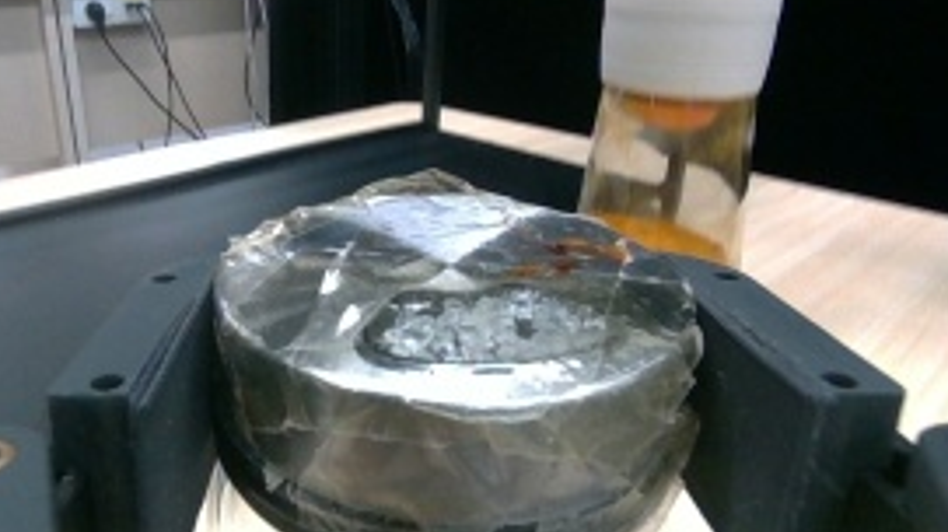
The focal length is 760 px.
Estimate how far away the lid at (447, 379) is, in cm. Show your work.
Physical size ≈ 5.0 cm
Edges: (224, 369), (689, 390)
Apparent size = sqrt((689 - 224)^2 + (390 - 369)^2) = 465 px
Depth = focal length * physical size / apparent size = 760 * 5.0 / 465 = 8.2 cm
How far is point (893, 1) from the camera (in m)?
0.828
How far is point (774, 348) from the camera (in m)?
0.078
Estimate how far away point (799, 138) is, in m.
0.935
